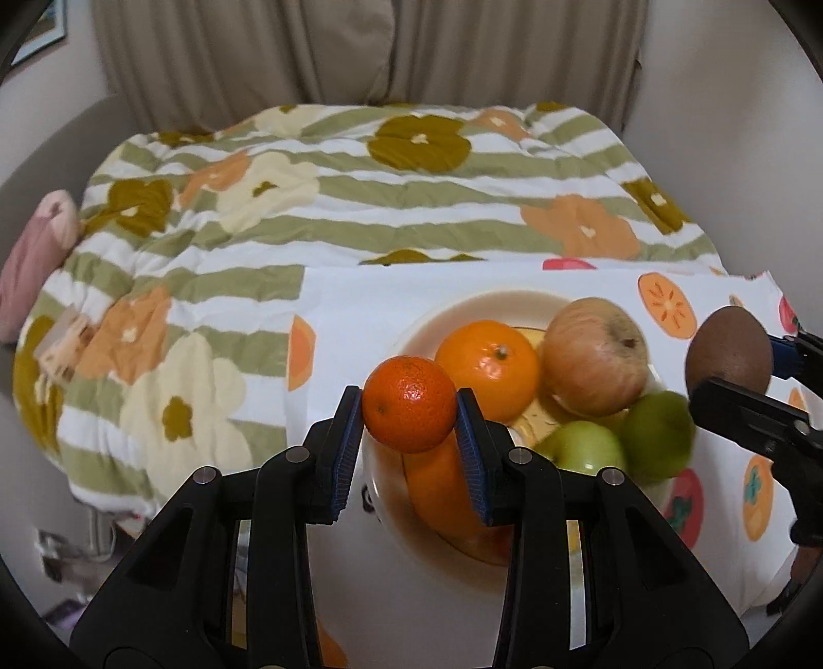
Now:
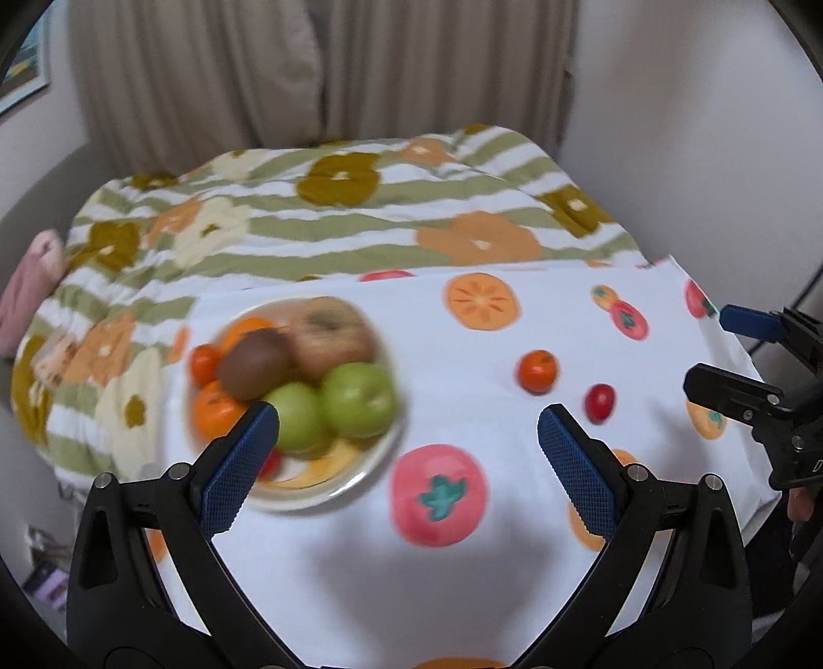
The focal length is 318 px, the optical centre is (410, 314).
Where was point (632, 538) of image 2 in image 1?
on the gripper
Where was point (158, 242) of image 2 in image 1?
[196, 201]
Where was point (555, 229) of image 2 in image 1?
[646, 223]
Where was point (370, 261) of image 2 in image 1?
[477, 237]
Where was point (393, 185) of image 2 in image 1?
[484, 154]
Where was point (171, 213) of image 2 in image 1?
[210, 170]
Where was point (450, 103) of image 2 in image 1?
[520, 77]
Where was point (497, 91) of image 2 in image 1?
[566, 71]
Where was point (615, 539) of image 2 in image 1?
on the gripper
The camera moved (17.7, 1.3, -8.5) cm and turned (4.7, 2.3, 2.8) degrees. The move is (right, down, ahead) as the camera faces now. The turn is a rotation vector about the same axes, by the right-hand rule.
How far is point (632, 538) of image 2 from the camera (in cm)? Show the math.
In image 1: it moves with the camera, so can't triangulate
Depth ≈ 4.1 cm
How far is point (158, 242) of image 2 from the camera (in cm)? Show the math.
In image 1: (196, 201)
Lens distortion: too large to triangulate
Depth ≈ 68.2 cm
